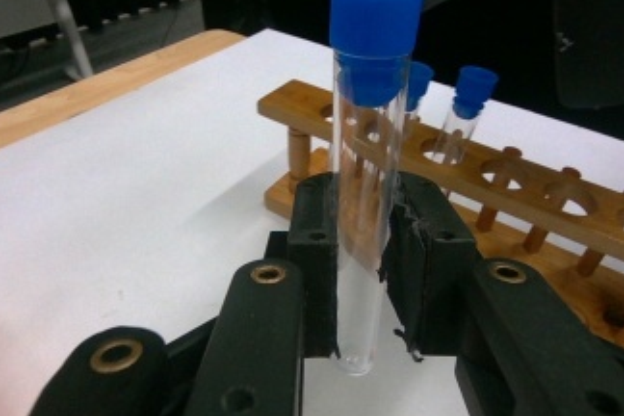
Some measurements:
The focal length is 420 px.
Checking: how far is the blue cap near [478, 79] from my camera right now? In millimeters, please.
183 mm.
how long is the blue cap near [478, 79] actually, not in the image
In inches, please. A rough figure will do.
Maybe 1 in.
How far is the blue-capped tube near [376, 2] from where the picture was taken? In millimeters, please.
The blue-capped tube near [376, 2] sits about 58 mm away.
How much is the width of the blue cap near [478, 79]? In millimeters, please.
About 14 mm.
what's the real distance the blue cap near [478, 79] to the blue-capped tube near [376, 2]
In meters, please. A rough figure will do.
0.14 m
